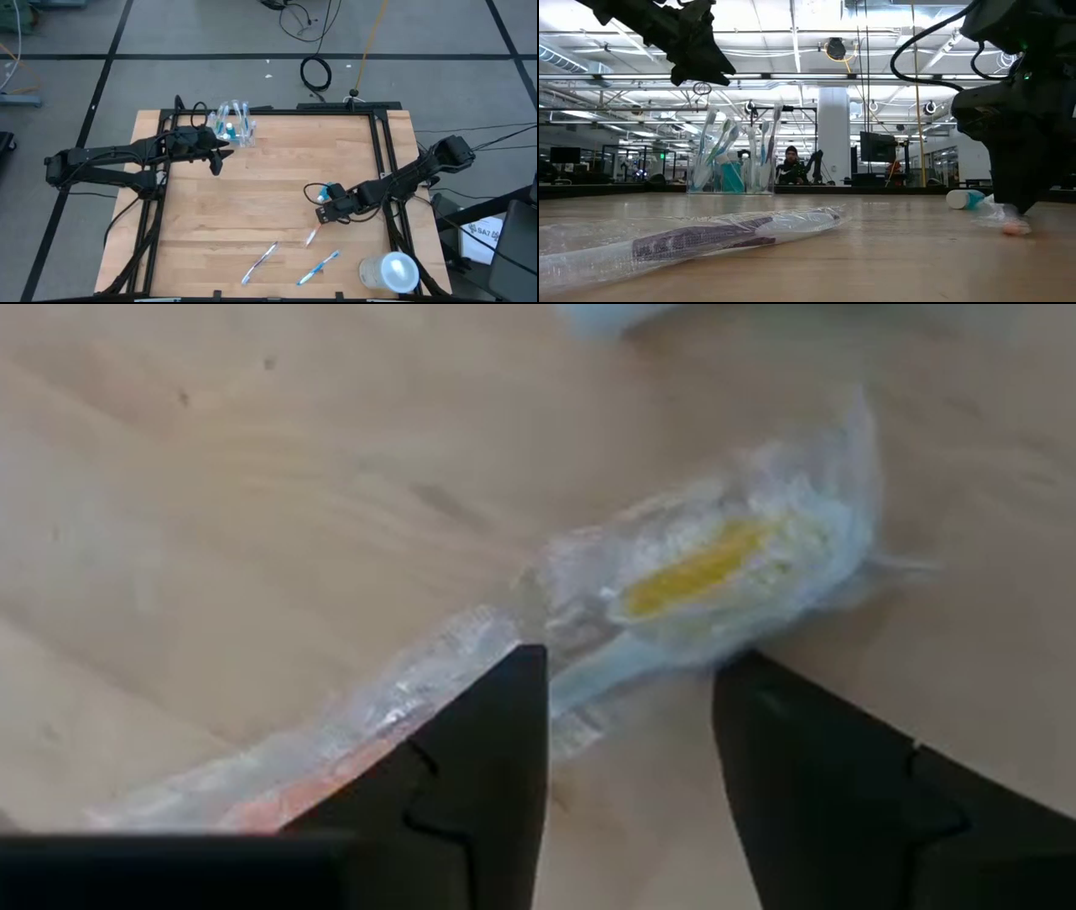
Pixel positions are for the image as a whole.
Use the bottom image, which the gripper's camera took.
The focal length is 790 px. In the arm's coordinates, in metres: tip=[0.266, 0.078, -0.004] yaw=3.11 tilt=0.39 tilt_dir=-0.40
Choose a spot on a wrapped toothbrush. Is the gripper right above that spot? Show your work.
Wrapped toothbrush: pixel (711, 561)
Where the gripper would land: (630, 675)
Error right in the picture ~ 0.010 m
Error up in the picture ~ 0.017 m
Picture right, in the arm's axes = (cos(yaw), sin(yaw)) = (cos(3.11), sin(3.11)) = (-1.000, 0.032)
Picture up, in the arm's axes = (-sin(yaw), cos(yaw)) = (-0.032, -1.000)
Move = error right * picture right + error up * picture up = 0.010 * (-1.000, 0.032) + 0.017 * (-0.032, -1.000) = (-0.011, -0.017) m
Goal = tip + move = (0.266, 0.078) + (-0.011, -0.017) = (0.255, 0.061) m
Distance to move = sqrt((-0.011)**2 + (-0.017)**2) = 0.02025 m
Lined up (within 0.02 m)? 0.02025 >= 0.02, so no
